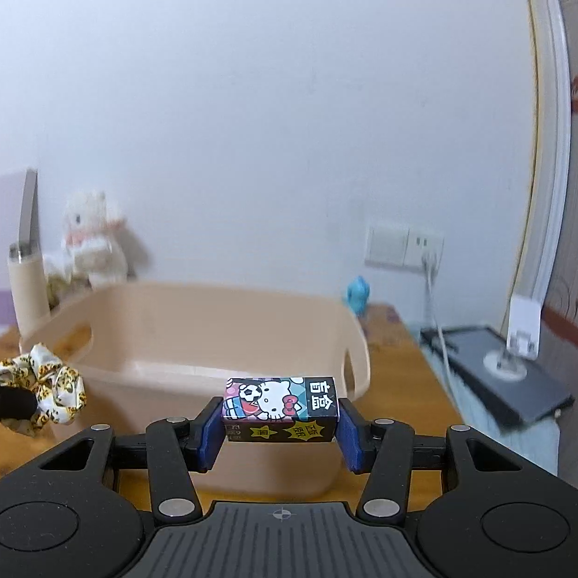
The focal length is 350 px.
Which horizontal direction does the small colourful packet take toward the blue figurine in this image, right or left?
Answer:
right
In comparison to the beige plastic tub at (166, 347), how is the small colourful packet placed relative to the camera: closer or farther?
Answer:
closer
Going by the photo, to move the small colourful packet to where the beige plastic tub at (166, 347) is, would you go right or left?
Answer:
left
